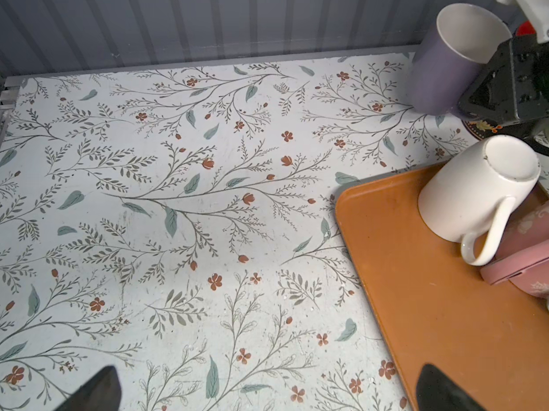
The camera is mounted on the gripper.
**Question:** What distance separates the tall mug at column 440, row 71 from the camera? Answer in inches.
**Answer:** Roughly 13.7 in

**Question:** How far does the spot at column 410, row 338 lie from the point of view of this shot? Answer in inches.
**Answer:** Roughly 12.3 in

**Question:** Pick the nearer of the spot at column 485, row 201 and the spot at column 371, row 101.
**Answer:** The spot at column 485, row 201

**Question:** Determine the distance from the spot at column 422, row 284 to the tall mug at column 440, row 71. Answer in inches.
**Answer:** Roughly 8.9 in

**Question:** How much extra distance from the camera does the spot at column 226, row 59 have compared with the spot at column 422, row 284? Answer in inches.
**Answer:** Roughly 7.1 in

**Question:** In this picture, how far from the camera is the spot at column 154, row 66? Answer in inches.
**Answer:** Roughly 19.4 in

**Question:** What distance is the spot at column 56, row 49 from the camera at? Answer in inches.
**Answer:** Roughly 18.3 in

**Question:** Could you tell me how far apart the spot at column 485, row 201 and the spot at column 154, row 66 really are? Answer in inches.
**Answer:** Roughly 19.6 in

